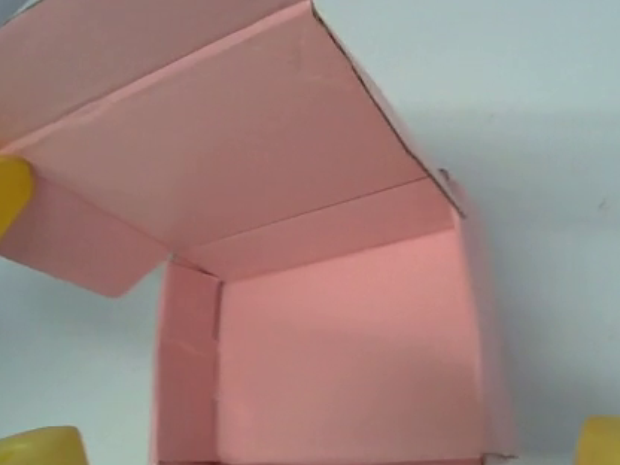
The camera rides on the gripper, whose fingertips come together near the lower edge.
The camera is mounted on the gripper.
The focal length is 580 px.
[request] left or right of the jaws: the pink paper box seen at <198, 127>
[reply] left
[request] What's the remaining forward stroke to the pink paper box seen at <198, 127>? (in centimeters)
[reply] 13.0cm in the pointing direction.
